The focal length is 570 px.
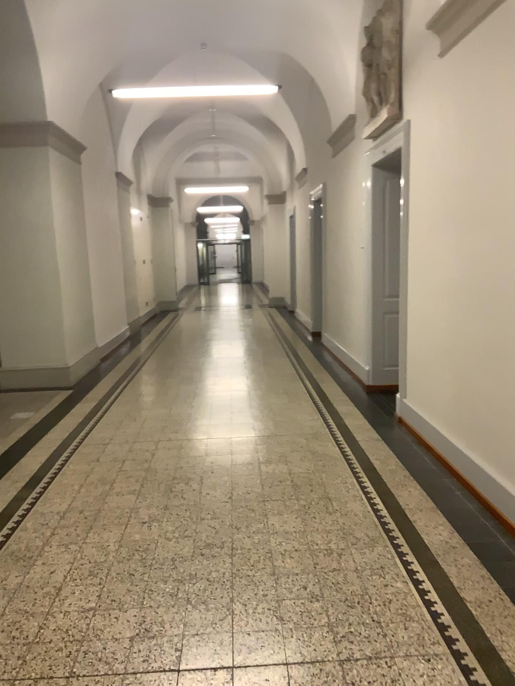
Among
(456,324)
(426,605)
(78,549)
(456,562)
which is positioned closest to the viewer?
(426,605)

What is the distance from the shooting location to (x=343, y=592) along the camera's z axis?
99.9 inches

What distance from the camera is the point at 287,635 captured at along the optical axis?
2.27 m

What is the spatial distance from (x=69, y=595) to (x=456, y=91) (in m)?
3.54

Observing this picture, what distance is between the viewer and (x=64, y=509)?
135 inches

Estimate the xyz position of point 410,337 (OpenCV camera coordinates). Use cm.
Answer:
(124, 2, 461)

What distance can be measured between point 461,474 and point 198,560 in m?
1.85

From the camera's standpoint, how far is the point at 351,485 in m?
3.68

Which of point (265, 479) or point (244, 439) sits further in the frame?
point (244, 439)

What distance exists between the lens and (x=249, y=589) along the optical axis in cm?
257

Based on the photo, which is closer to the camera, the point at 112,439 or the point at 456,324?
the point at 456,324

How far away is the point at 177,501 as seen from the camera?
3514mm

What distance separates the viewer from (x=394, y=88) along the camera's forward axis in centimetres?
471

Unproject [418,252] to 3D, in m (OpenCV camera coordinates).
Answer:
(1.23, -0.64, 4.36)

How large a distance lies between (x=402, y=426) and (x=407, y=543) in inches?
75.7

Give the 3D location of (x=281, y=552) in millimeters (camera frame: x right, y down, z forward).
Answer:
(127, 1092, 2885)

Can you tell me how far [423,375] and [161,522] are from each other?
2.35m

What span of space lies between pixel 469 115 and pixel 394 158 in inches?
53.9

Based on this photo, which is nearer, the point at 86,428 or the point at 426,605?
the point at 426,605

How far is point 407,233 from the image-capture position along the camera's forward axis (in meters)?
4.40

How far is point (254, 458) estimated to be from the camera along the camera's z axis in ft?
13.7

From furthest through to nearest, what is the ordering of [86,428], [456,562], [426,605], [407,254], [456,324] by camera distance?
[86,428], [407,254], [456,324], [456,562], [426,605]

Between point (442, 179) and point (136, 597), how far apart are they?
3.15 metres
